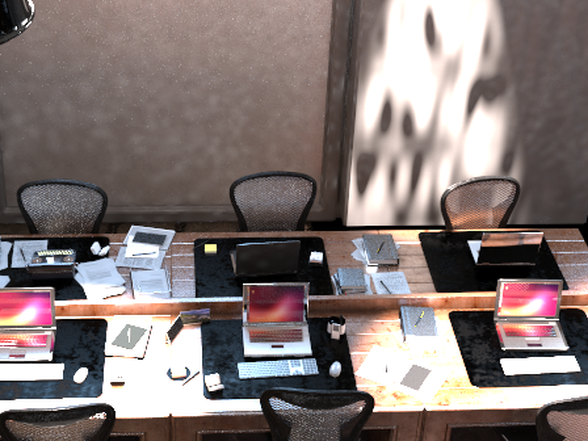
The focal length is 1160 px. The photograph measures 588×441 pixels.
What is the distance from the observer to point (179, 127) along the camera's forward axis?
871cm

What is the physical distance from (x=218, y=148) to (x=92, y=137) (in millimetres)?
951

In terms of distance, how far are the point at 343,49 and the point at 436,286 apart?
6.78 ft

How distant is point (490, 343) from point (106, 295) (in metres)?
2.30

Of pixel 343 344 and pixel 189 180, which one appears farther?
pixel 189 180

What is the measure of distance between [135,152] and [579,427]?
13.5ft

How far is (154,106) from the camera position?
8.60 metres

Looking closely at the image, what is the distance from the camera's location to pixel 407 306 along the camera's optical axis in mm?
7069

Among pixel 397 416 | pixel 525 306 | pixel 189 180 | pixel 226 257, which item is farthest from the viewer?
pixel 189 180

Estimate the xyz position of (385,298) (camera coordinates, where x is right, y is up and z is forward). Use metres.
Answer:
(0.55, -0.47, 7.02)

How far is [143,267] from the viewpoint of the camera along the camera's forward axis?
7317mm

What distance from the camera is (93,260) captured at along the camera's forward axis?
24.1 feet

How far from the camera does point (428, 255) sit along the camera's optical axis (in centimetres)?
756

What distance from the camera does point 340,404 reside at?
19.6 ft

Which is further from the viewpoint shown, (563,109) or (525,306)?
(563,109)

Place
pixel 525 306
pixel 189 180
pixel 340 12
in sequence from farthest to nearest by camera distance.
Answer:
pixel 189 180 → pixel 340 12 → pixel 525 306

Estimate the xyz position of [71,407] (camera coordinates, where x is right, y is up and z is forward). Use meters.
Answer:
(-1.09, -0.92, 5.75)

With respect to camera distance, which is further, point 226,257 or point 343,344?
point 226,257

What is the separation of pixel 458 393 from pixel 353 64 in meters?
2.80

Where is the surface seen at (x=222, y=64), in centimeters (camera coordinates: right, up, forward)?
(-52, 114, 846)

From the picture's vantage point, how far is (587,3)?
8079mm

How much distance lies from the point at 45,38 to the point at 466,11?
298cm

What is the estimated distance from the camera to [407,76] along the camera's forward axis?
8.27m
